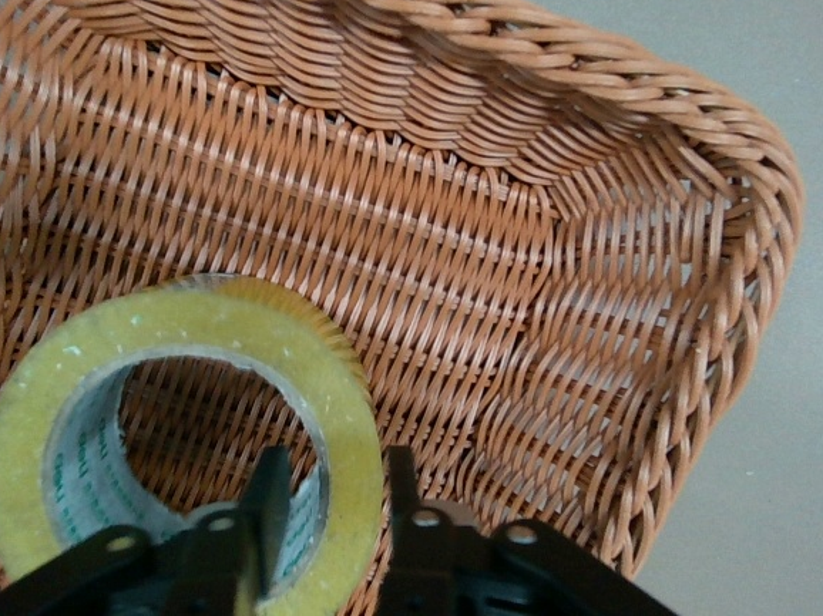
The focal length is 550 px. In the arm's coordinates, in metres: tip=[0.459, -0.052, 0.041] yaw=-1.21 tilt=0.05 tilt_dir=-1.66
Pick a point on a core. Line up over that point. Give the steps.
Core: at (97, 460)
Going straight down, the gripper lands at: (337, 477)
Offset right in the picture ~ -0.081 m
Offset up in the picture ~ -0.004 m
Picture right, in the arm's axes = (cos(yaw), sin(yaw)) = (cos(-1.21), sin(-1.21)) = (0.353, -0.936)
Picture up, in the arm's axes = (-sin(yaw), cos(yaw)) = (0.936, 0.353)
Move = offset right * picture right + offset up * picture up = -0.081 * (0.353, -0.936) + (-0.004) * (0.936, 0.353) = (-0.032, 0.074) m
Goal = tip + move = (0.459, -0.052) + (-0.032, 0.074) = (0.427, 0.022) m
Distance to move = sqrt((-0.032)**2 + 0.074**2) = 0.081 m
Lined up before moving (within 0.02 m)? 0.081 >= 0.02, so no
